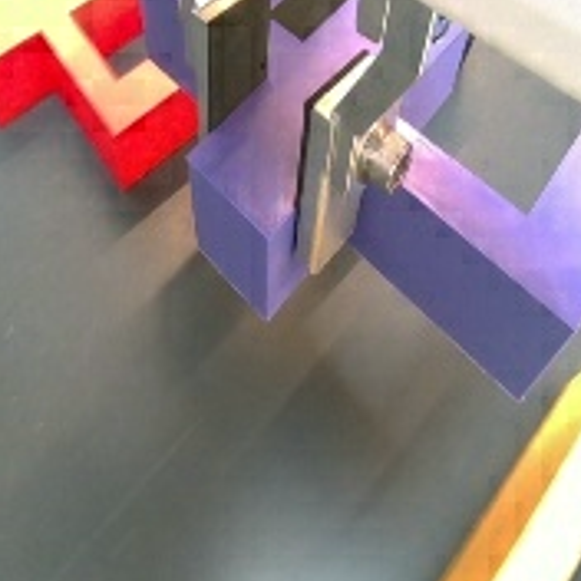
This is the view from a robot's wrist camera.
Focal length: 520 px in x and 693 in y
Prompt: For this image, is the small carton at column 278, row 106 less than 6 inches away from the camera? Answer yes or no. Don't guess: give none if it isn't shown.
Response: none

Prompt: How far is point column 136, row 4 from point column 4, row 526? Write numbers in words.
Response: Eight inches.

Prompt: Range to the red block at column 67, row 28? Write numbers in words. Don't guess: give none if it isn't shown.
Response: Nine inches.

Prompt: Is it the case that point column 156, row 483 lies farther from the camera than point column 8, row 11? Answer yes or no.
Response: No.

